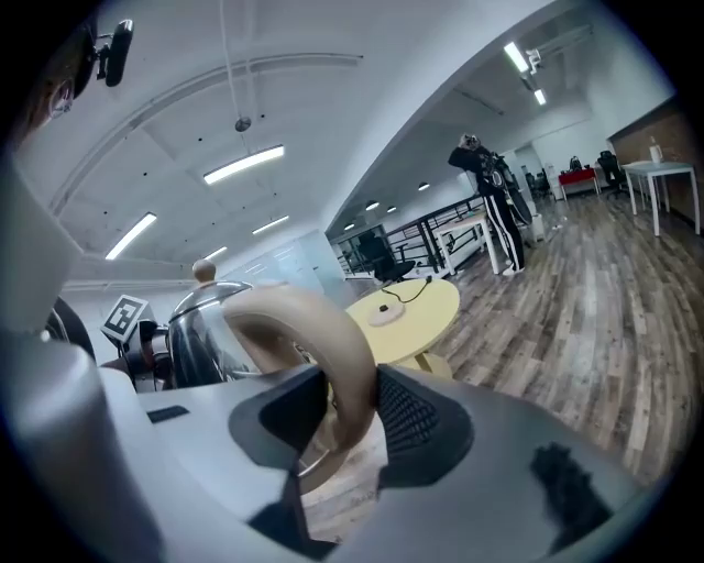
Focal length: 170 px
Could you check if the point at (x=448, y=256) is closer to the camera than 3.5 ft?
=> no
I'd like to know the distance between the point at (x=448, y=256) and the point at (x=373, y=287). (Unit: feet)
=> 6.2 ft
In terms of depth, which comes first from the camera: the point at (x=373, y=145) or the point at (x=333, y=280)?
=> the point at (x=373, y=145)
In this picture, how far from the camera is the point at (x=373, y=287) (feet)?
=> 12.6 ft
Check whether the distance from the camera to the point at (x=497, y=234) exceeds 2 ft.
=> yes
